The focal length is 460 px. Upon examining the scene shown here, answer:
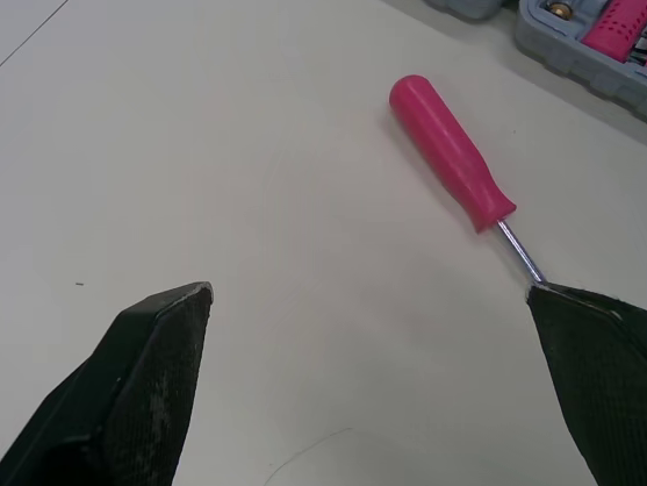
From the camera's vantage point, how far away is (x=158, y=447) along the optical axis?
0.069 m

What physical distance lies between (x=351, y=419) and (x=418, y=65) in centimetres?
18.5

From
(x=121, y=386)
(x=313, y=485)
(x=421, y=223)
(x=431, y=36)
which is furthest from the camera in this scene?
(x=431, y=36)

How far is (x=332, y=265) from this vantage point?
220 mm

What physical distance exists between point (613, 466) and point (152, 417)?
7.2cm

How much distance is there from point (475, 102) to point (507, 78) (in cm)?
2.3

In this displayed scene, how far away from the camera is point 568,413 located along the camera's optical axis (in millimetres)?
83

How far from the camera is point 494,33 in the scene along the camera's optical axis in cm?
25.2

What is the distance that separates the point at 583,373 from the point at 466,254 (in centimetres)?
14.1

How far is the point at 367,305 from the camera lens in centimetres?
21.3

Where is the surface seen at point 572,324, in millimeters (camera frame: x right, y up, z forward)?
(45, -15, 82)

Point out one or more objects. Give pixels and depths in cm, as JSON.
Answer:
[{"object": "screwdriver", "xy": [457, 164], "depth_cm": 21.3}]

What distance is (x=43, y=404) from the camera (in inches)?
2.37

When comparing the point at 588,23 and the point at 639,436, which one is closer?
the point at 639,436

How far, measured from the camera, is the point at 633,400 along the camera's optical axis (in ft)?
0.216

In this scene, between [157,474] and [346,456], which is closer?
[157,474]

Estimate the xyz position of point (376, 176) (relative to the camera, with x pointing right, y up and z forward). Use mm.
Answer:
(27, 34, 232)

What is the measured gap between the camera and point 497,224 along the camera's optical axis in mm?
214
